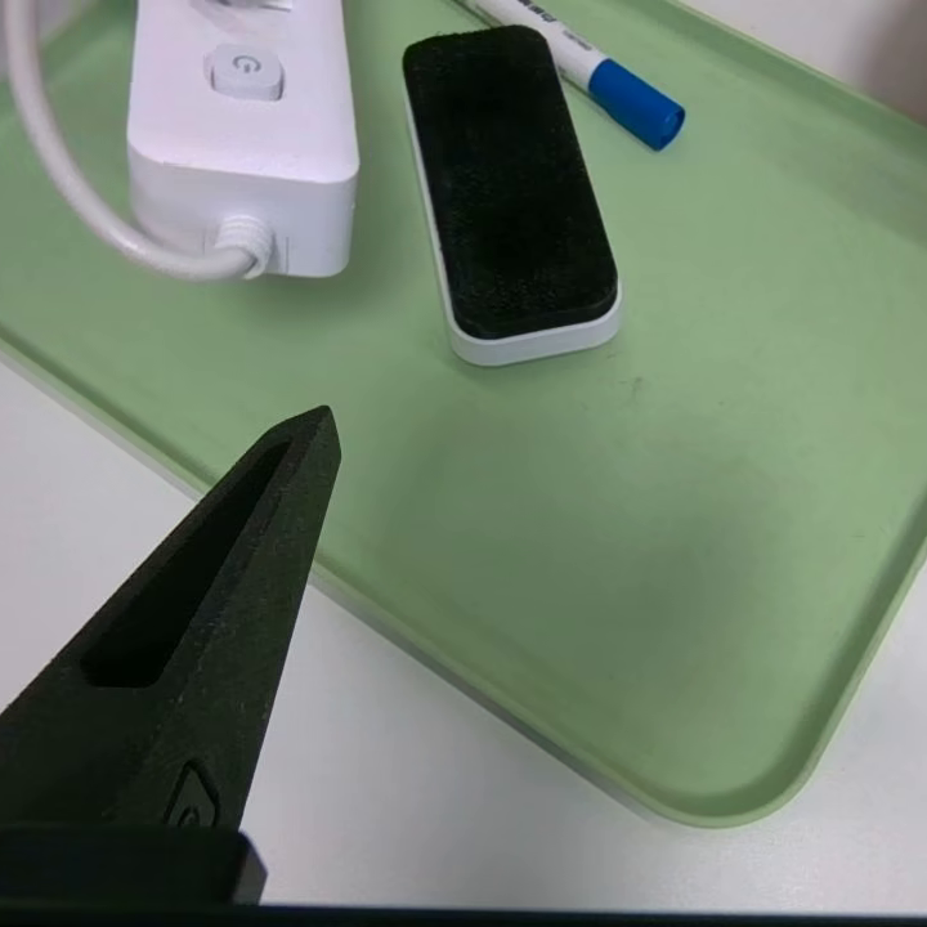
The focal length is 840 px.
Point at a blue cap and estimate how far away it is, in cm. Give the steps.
Pixel: (635, 104)
Edges: (592, 72), (676, 134)
Size in the image = √((676 - 592)² + (134 - 72)²) = 104 px
True size ≈ 4.1 cm
Distance = focal length × true size / size in the image = 840 × 4.1 / 104 = 33.1 cm
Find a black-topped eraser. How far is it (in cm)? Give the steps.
Pixel: (527, 262)
Edges: (428, 208), (588, 177)
Size in the image = √((588 - 428)² + (208 - 177)²) = 163 px
True size ≈ 5.5 cm
Distance = focal length × true size / size in the image = 840 × 5.5 / 163 = 28.3 cm
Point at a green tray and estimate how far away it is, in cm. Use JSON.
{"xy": [635, 513], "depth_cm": 27.4}
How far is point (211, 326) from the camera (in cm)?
29.5
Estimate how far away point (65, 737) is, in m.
0.065
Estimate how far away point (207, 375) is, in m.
0.288
